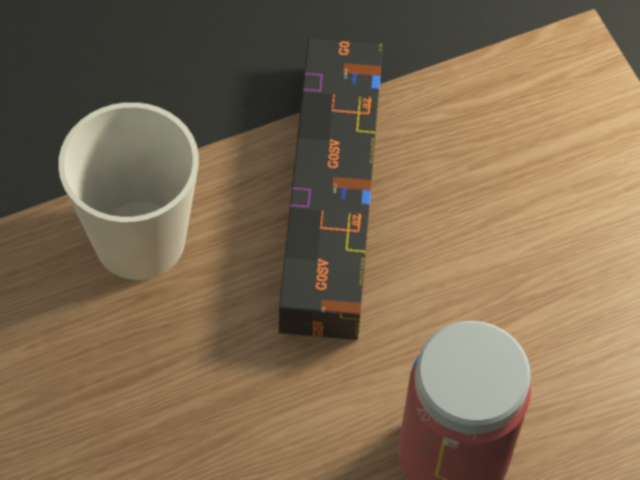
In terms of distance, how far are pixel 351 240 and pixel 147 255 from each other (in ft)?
0.384

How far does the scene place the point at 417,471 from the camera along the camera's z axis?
3.096 feet

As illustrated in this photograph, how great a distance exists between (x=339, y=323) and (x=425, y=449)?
0.113 metres

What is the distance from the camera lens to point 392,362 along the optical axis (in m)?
1.007

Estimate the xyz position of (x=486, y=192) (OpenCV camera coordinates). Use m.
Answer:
(0.101, -0.029, 1.063)

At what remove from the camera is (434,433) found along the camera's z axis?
2.911 feet

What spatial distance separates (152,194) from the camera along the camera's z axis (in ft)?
3.418

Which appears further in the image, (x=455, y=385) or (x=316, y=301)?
(x=316, y=301)

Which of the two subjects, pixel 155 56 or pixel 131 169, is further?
pixel 155 56

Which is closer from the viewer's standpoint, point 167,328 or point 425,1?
point 167,328

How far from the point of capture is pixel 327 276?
0.994 metres

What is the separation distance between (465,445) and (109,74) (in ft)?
1.188

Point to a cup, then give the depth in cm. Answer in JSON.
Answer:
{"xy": [132, 182], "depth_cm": 103.4}

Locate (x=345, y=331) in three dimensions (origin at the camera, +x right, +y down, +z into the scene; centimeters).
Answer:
(1.5, 5.3, 100.3)

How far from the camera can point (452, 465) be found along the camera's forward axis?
0.911 meters

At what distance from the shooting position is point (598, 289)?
1032mm

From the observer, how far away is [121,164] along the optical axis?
1018mm

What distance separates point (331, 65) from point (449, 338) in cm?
24.2
